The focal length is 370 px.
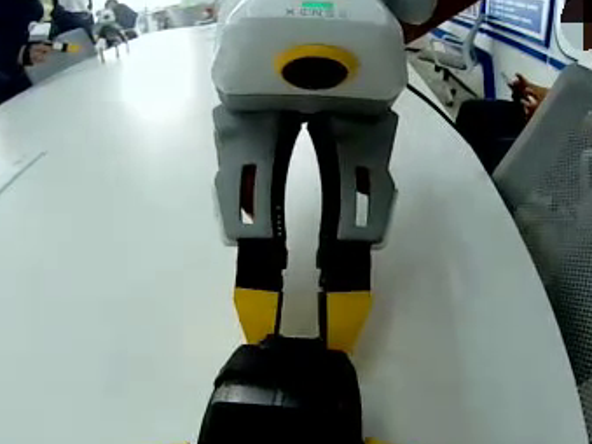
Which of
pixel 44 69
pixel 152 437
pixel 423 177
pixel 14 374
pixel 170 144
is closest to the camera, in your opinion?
pixel 152 437

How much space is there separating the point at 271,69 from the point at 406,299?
6.56 inches

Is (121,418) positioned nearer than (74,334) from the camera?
Yes

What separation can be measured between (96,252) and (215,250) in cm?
10.3

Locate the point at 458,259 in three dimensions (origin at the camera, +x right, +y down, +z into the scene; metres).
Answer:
(0.122, 0.025, 0.257)

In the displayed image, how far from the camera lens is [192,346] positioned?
0.653 ft

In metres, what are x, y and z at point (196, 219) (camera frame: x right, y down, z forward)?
(-0.082, -0.003, 0.299)

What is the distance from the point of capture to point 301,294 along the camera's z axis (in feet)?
0.758

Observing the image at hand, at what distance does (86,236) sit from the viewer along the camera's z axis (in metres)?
0.286

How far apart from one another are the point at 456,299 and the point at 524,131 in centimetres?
22.0

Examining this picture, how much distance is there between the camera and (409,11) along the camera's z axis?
126 millimetres

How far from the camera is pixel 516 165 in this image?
1.064 ft

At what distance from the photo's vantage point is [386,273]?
246 mm

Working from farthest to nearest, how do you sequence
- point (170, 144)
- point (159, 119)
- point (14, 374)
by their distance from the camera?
point (159, 119) > point (170, 144) > point (14, 374)

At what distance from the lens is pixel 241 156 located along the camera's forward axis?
0.170m

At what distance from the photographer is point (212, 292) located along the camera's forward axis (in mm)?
233

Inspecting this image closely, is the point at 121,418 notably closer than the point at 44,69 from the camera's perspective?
Yes

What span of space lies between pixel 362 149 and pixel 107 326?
7.34 inches

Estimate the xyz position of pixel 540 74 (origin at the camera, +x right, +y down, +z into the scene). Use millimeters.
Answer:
(1603, -1045, 1919)

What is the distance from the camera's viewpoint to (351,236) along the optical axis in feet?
0.563

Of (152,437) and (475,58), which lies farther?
(475,58)

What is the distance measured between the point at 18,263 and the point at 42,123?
485mm

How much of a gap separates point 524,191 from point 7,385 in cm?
45.6
